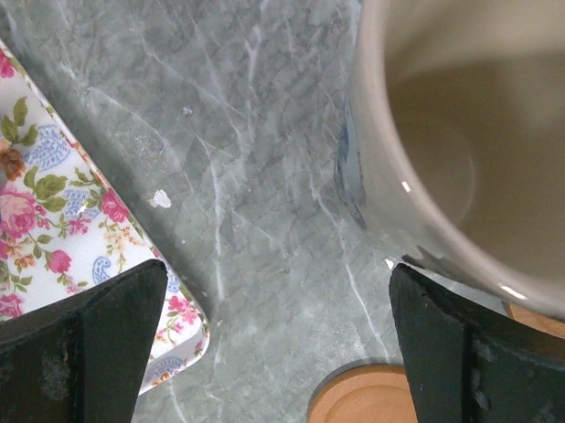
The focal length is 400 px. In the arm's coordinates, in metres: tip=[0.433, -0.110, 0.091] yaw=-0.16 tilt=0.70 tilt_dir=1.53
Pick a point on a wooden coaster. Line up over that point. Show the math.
Wooden coaster: at (361, 408)
Where the gripper would land: (294, 226)
Offset right in the image ≈ 0.042 m
Offset up in the image ≈ -0.113 m
Image right, in the arm's axes = (cos(yaw), sin(yaw)) = (cos(-0.16), sin(-0.16)) = (0.987, -0.159)
Image up, in the arm's axes = (-sin(yaw), cos(yaw)) = (0.159, 0.987)
Move = offset right × image right + offset up × image up = 0.042 × (0.987, -0.159) + (-0.113) × (0.159, 0.987) = (0.023, -0.118) m
New position = tip + move = (0.433, -0.110) + (0.023, -0.118) = (0.456, -0.228) m
Length of the move = √(0.023² + (-0.118)²) = 0.120 m
Lined up before the move (within 0.02 m)? 0.120 ≥ 0.02, so no
